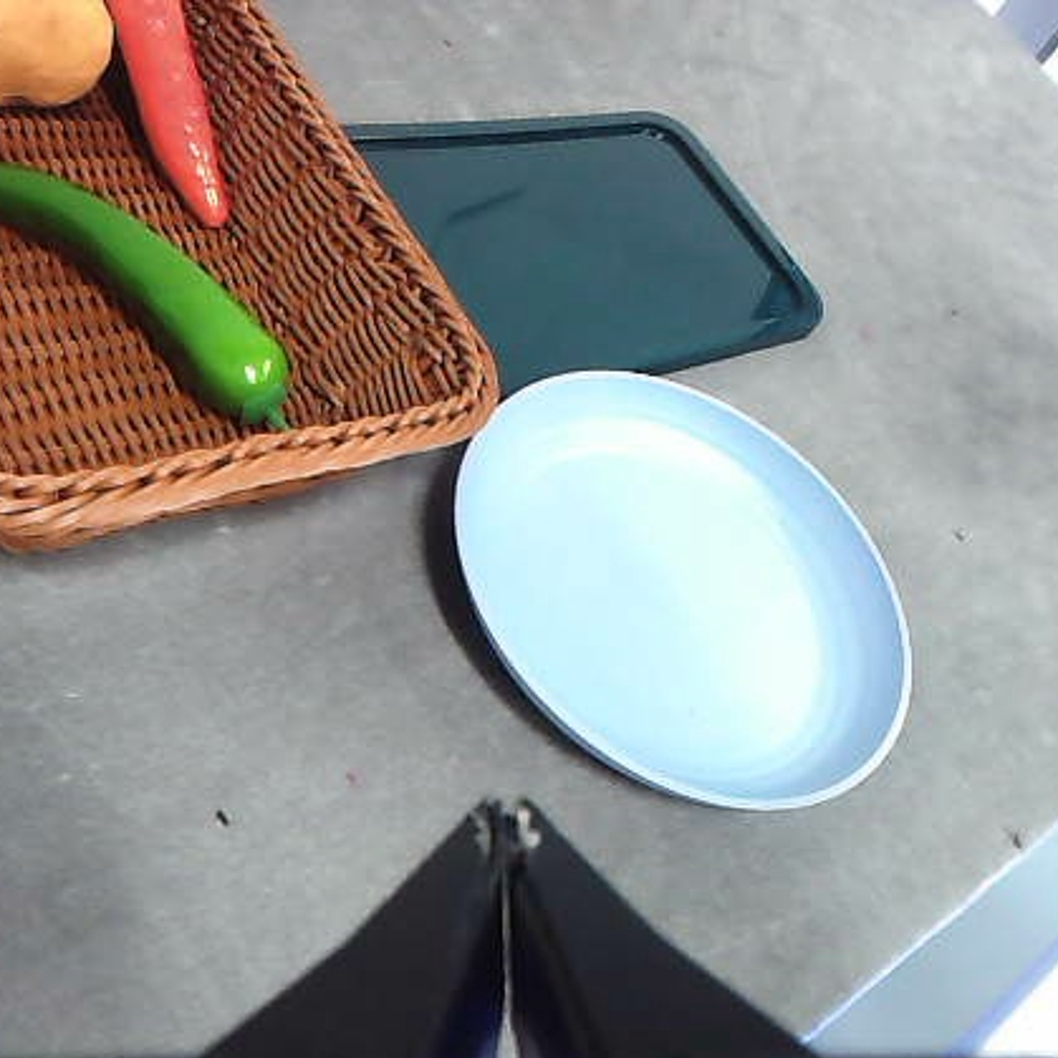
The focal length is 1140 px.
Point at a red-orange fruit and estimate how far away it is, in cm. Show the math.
Position in the image: (172, 104)
Edges: (139, 120), (205, 103)
Apparent size = √((205 − 139)² + (120 − 103)²) = 68 px
Real size ≈ 2.6 cm
Depth = focal length × real size / apparent size = 1140 × 2.6 / 68 = 43.6 cm
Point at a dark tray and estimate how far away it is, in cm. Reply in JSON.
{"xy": [589, 241], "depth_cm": 56.5}
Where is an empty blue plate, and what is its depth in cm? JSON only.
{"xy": [677, 582], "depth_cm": 47.0}
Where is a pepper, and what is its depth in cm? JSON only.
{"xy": [112, 246], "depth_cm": 39.2}
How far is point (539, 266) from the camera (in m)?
0.539
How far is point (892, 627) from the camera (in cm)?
47.4
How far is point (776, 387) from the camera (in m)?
0.570
